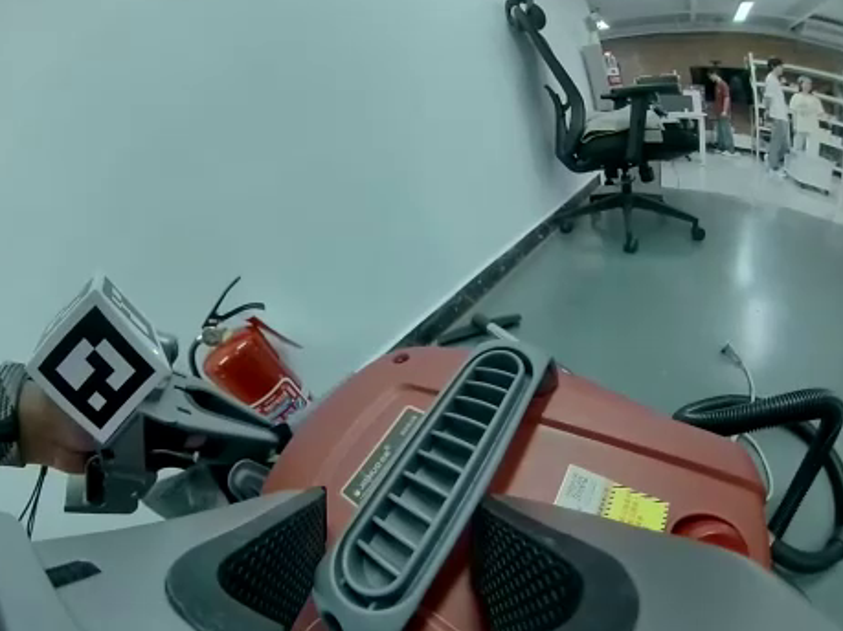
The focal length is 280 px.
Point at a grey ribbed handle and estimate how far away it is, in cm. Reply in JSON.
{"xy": [432, 446], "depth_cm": 10.3}
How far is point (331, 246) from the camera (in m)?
0.612
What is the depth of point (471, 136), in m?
0.756
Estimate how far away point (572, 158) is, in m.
0.900
